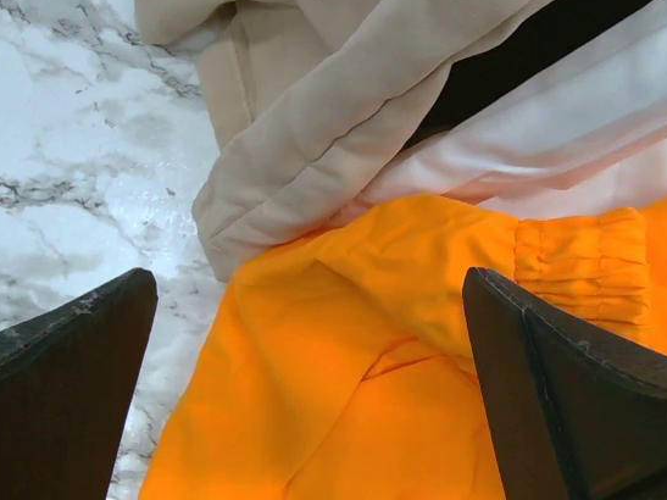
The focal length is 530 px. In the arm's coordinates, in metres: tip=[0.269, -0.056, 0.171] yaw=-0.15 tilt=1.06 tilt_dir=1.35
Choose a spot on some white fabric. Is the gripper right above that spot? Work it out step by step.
White fabric: at (563, 151)
Spot straight below the gripper: (295, 291)
Gap right in the picture ≈ 0.079 m
Gap up in the picture ≈ 0.040 m
Picture right, in the arm's axes = (cos(yaw), sin(yaw)) = (cos(-0.15), sin(-0.15)) = (0.989, -0.149)
Picture up, in the arm's axes = (-sin(yaw), cos(yaw)) = (0.149, 0.989)
Move = gap right · picture right + gap up · picture up = 0.079 · (0.989, -0.149) + 0.040 · (0.149, 0.989) = (0.084, 0.028) m
Goal = tip + move = (0.269, -0.056) + (0.084, 0.028) = (0.353, -0.028) m
Distance to move = √(0.084² + 0.028²) = 0.089 m
Lined up (within 0.02 m)? 0.089 ≥ 0.02, so no
